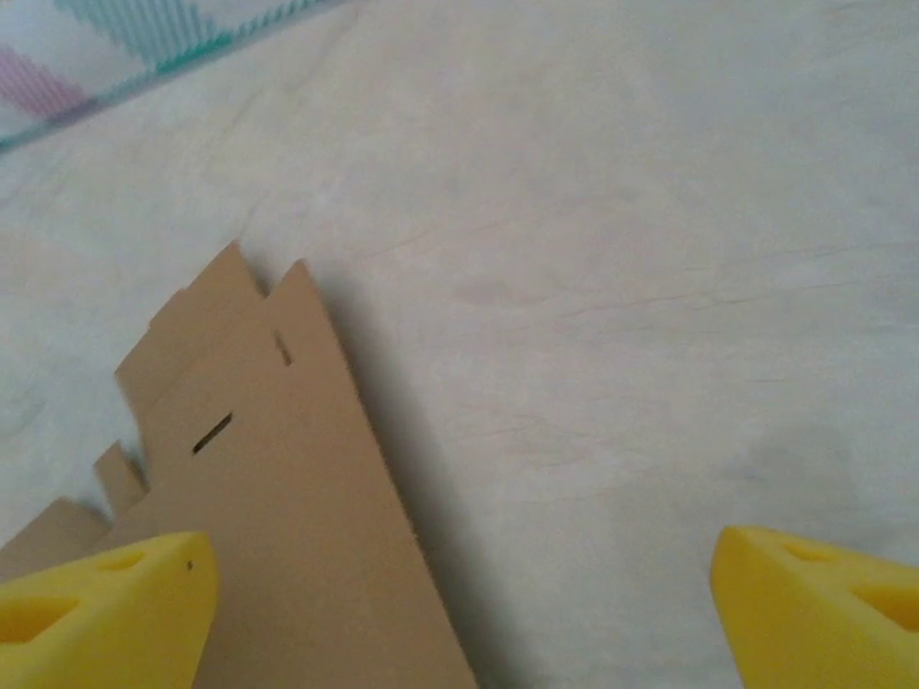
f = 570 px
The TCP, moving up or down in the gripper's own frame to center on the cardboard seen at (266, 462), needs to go 101 mm down.
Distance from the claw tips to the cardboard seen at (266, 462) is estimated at 208 mm.
